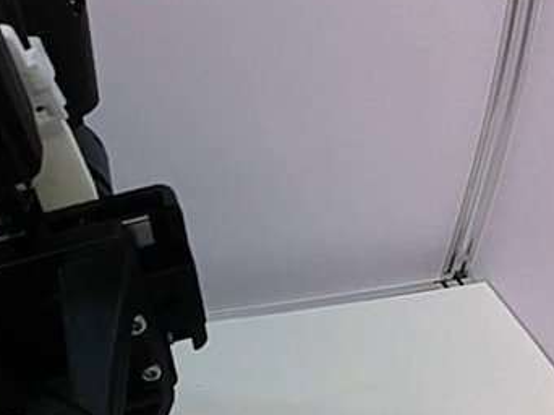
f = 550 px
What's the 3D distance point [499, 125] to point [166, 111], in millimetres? 448
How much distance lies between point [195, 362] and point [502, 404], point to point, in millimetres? 373
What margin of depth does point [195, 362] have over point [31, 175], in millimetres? 491
